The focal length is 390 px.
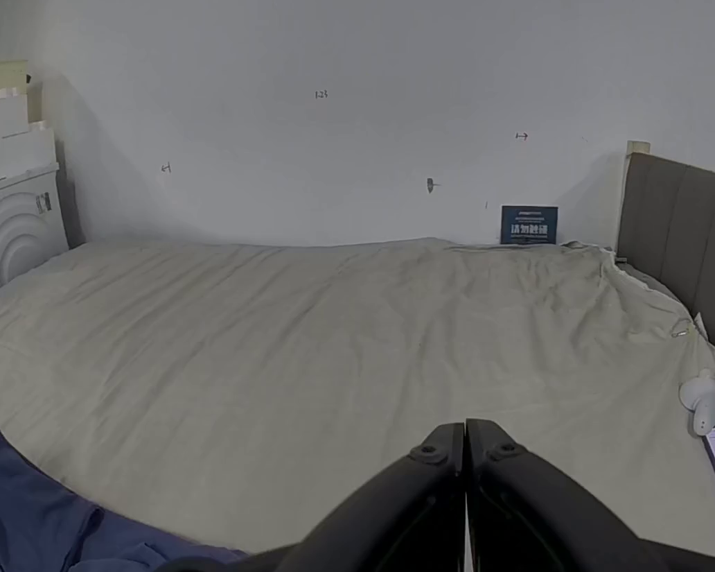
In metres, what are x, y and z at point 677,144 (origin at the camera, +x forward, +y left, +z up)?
(0.869, -0.964, 0.438)

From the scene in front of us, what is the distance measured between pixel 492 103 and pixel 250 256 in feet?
2.735

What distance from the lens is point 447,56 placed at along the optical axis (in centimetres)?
97.4

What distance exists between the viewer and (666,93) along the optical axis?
2.694 feet

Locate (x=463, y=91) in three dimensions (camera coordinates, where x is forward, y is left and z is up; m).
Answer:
(1.004, -0.281, 0.559)

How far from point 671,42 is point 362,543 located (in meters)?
1.372

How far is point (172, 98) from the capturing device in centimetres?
123.6

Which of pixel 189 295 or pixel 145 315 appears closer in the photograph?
pixel 145 315

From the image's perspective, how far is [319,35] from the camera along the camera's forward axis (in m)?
1.039

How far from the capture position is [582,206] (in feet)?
3.410

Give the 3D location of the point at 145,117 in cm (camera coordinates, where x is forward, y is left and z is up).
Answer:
(129.3, 83.9, 58.8)

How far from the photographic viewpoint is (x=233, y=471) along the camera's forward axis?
452 mm

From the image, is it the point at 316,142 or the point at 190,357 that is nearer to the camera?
the point at 190,357

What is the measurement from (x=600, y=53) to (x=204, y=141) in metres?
1.303

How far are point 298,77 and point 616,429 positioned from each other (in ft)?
3.940

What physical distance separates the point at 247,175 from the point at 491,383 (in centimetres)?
105.6

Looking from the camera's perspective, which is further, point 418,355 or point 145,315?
point 145,315

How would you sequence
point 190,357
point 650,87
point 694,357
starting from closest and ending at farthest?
point 694,357, point 190,357, point 650,87

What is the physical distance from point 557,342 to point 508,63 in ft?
2.674

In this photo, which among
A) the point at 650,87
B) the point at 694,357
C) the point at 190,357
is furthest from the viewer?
the point at 650,87

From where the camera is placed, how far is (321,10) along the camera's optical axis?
1.005 metres

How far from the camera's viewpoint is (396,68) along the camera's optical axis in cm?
102.6

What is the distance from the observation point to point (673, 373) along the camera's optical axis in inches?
17.74
